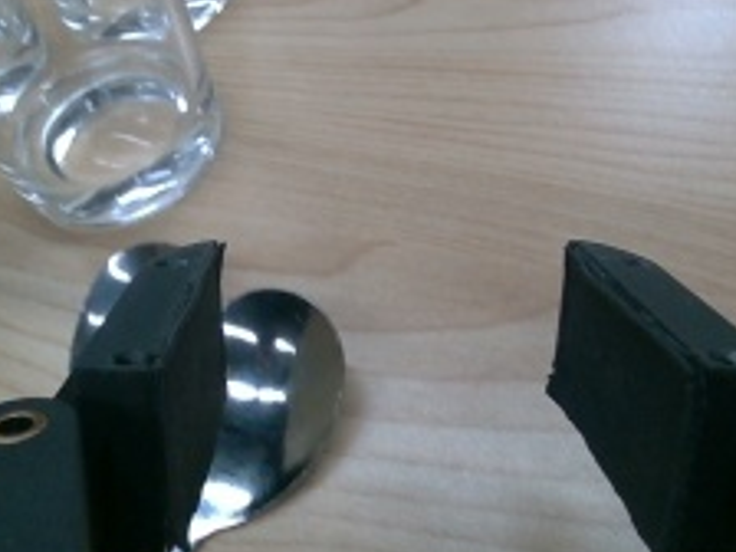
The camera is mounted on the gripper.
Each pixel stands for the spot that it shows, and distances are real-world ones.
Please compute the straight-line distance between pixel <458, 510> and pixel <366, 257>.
roughly 6.5 cm
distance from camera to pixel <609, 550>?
roughly 13.6 cm
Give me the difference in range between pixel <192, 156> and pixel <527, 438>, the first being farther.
roughly 5.0 cm
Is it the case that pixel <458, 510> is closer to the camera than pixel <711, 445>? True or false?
false
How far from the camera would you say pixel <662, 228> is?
roughly 17.1 cm
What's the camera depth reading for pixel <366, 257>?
roughly 17.9 cm
